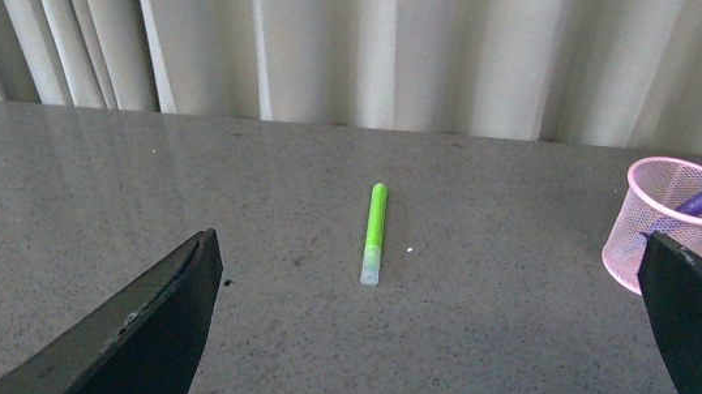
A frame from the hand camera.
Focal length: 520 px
the green marker at x=371, y=265 left/right of gripper ... left
the green marker at x=371, y=265 forward distance from tips along the gripper's pointing direction (centimeters) ... 27
